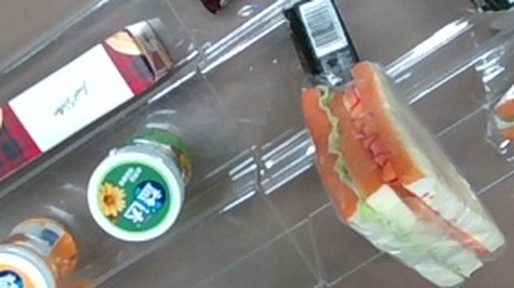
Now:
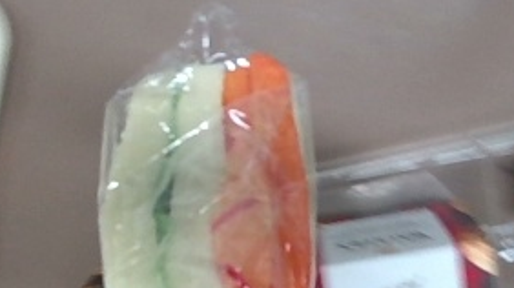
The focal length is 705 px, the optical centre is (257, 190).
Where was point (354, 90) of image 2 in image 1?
out of view
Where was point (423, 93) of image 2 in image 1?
out of view
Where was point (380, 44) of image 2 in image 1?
out of view
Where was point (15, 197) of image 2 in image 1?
out of view
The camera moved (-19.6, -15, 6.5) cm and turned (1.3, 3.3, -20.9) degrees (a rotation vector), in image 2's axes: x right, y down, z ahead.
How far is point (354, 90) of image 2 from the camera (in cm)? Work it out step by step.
In image 1: out of view, so can't triangulate
Depth ≈ 47.8 cm
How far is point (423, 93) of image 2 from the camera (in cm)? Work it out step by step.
In image 1: out of view, so can't triangulate
Depth ≈ 47.6 cm
